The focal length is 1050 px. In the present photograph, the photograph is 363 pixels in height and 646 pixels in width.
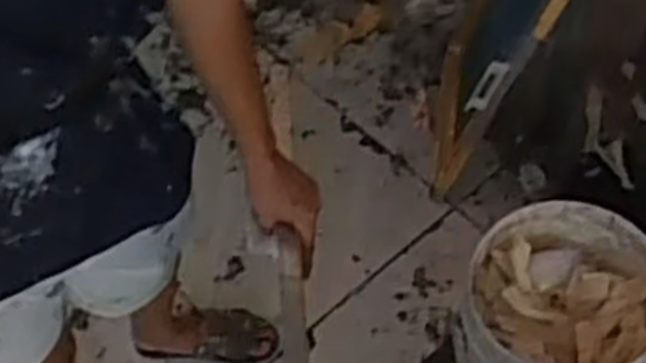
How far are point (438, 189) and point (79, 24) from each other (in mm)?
1136

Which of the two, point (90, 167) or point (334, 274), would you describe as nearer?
point (90, 167)

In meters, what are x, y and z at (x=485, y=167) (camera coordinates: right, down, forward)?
(0.317, -0.029, 2.029)

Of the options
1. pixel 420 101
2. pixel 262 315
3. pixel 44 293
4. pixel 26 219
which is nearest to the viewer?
pixel 26 219

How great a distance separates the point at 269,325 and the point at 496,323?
491mm

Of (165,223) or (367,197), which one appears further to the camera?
(367,197)

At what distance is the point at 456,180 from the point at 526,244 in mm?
443

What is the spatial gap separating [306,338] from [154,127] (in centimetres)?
86.2

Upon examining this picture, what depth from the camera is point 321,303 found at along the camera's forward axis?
187.7 cm

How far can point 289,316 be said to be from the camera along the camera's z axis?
1850 millimetres

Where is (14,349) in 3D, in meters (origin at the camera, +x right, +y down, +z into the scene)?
(-0.329, 0.181, 1.139)

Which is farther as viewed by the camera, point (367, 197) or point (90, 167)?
point (367, 197)

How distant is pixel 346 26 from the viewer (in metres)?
2.191

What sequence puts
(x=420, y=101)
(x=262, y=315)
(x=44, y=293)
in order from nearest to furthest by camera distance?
1. (x=44, y=293)
2. (x=262, y=315)
3. (x=420, y=101)

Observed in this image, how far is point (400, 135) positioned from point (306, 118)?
18.9cm

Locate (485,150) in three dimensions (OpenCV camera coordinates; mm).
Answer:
(317, -61, 2032)

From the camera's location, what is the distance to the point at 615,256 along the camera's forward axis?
1563 millimetres

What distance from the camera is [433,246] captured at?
1.926 meters

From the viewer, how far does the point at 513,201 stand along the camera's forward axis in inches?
81.35

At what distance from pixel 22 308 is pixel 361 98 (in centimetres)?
114.7

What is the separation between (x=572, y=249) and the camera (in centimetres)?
156.7

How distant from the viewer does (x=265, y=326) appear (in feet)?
6.036

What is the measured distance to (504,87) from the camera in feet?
5.626
